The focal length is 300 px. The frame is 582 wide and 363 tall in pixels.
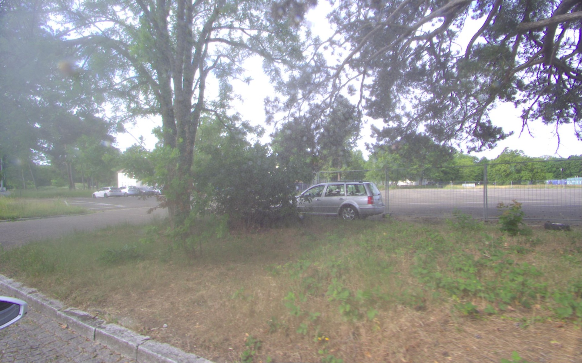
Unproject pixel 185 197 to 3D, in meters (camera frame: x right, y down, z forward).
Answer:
(-1.80, 0.17, 5.07)

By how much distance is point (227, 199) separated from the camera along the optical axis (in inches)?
302

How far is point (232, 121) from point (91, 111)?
5.98 metres

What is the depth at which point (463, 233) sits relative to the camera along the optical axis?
5658 mm

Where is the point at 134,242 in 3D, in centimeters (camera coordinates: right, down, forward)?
(-352, 120, 669)

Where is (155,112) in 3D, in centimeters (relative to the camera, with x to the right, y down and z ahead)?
(-259, -138, 567)

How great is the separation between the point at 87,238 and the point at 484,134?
12365 millimetres

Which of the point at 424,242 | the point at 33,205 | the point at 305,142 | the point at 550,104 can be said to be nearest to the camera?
the point at 424,242

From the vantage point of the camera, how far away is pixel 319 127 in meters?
7.62

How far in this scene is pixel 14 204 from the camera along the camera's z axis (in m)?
15.7

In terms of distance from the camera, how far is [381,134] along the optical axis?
14.0 meters

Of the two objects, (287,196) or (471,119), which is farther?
(471,119)

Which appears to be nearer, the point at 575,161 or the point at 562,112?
the point at 575,161

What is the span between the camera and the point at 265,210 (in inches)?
325

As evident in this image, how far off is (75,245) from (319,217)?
22.2 ft

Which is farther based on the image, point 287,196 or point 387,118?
point 387,118

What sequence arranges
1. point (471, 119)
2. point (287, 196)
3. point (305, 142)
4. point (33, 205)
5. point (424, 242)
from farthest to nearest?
1. point (33, 205)
2. point (471, 119)
3. point (287, 196)
4. point (305, 142)
5. point (424, 242)

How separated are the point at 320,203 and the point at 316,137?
3.51m

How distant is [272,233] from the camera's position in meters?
8.05

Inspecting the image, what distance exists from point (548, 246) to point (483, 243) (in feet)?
4.09

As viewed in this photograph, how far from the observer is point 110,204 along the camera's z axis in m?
22.6

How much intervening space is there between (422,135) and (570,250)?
24.2 ft

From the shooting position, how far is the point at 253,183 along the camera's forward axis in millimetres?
8013
